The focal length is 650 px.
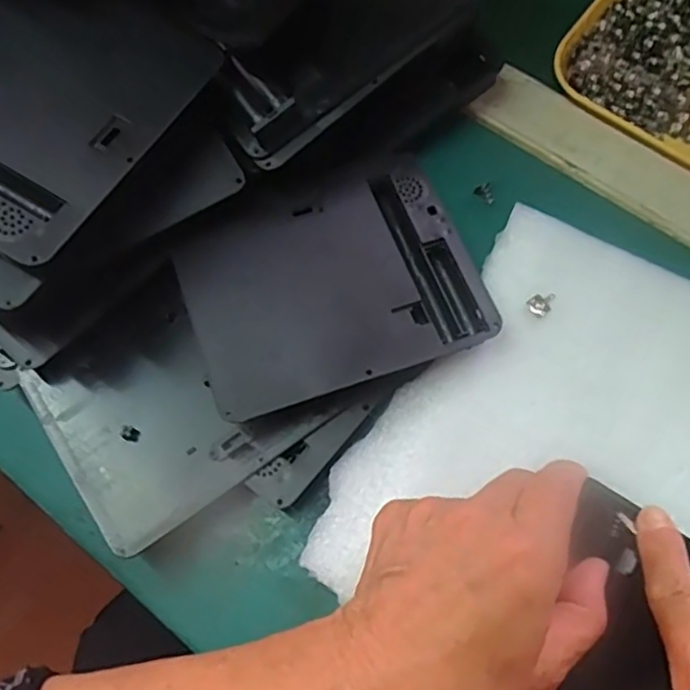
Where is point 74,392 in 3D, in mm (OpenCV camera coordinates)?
(-130, 23, 312)

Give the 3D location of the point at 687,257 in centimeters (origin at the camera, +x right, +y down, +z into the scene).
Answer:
(17.4, -4.4, 32.9)

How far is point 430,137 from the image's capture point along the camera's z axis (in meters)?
0.35

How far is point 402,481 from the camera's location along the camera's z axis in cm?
29.9

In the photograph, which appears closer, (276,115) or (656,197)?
(276,115)

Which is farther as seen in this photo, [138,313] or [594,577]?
[138,313]

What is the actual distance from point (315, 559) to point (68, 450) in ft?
0.40

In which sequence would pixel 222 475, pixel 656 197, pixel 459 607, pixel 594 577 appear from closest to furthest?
pixel 459 607 < pixel 594 577 < pixel 222 475 < pixel 656 197

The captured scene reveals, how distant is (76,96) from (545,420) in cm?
25.3

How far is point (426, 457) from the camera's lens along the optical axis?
300mm

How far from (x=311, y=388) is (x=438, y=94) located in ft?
0.56

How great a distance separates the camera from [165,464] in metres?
0.30

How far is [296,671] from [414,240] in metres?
0.20

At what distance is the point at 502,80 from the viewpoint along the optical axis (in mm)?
363

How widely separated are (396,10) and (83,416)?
239 millimetres

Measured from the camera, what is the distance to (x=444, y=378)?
31.0 centimetres

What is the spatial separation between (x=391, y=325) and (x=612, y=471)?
0.12 m

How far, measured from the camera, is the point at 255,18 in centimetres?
28.1

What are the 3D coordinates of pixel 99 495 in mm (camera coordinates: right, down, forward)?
(-109, 67, 289)

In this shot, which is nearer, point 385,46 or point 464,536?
point 464,536

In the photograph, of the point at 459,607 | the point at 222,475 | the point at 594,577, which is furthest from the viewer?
the point at 222,475

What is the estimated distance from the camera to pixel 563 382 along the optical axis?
305mm

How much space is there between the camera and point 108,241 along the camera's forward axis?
29.0 centimetres
